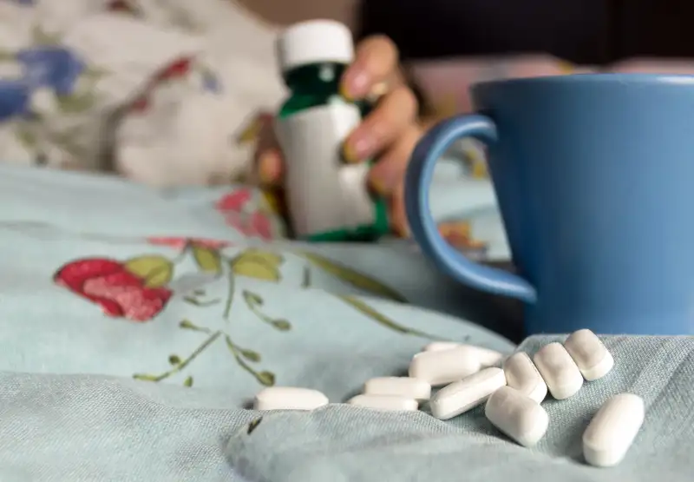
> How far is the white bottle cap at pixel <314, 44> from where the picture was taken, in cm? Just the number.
52.8
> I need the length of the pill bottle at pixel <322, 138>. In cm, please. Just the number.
10.9
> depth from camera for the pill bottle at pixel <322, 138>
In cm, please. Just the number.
53.1
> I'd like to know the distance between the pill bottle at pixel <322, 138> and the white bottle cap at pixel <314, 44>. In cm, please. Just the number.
4.5
